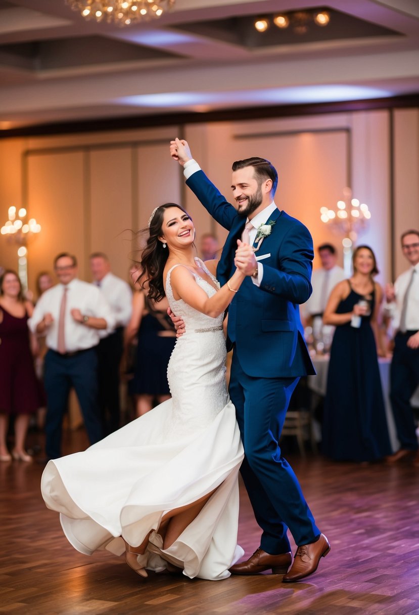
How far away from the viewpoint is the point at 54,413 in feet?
22.2

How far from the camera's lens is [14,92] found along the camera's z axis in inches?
369

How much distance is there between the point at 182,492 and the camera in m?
3.11

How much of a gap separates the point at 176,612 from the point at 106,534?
0.51 meters

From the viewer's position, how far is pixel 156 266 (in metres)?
3.60

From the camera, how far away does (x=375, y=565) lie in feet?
11.8

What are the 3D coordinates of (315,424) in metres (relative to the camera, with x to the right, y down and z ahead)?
(0.94, 1.04, 7.70)

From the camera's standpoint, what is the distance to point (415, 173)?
9.20m

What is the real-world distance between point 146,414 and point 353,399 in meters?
3.58

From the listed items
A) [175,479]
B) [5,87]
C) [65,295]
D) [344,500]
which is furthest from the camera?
[5,87]

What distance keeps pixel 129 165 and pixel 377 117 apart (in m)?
2.98

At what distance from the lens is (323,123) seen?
960 cm

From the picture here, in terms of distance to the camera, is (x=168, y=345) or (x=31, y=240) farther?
(x=31, y=240)

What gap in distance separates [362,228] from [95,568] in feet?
21.1

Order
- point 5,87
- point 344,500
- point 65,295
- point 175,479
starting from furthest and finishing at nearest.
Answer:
point 5,87, point 65,295, point 344,500, point 175,479

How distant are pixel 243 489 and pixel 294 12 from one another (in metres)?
4.45

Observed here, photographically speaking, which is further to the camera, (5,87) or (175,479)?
(5,87)

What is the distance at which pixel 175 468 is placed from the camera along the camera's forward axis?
314 centimetres

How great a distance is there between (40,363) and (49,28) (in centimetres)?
372

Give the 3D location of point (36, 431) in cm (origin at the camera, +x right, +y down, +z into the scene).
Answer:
(-190, 135, 946)

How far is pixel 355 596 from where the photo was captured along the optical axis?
312 cm

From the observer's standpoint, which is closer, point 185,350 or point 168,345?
point 185,350

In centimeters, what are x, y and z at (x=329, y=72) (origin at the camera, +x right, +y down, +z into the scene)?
(115, -226, 831)
